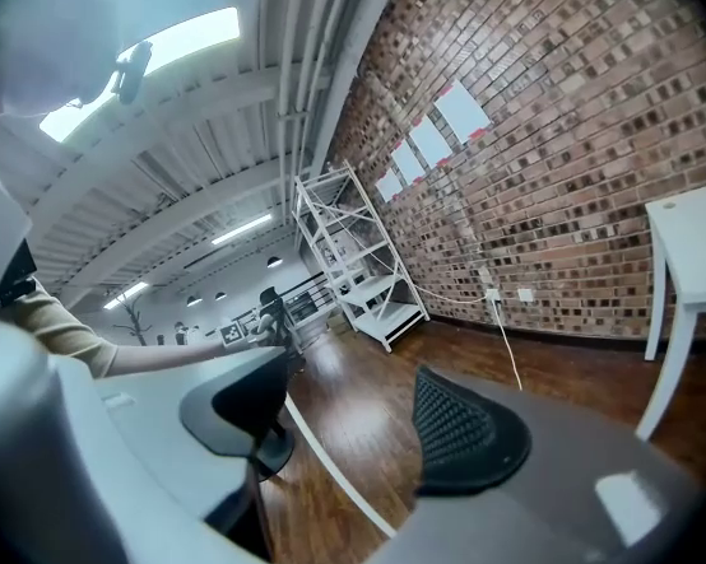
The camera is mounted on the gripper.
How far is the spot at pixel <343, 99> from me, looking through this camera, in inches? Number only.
51.4
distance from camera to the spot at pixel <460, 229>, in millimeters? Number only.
1180
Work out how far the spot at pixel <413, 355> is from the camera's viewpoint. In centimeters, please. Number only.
168.9
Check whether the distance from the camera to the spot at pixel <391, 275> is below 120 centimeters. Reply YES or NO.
NO.
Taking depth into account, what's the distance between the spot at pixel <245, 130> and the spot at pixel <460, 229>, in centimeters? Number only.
250.8
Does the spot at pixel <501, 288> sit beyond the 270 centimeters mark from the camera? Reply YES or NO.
NO.
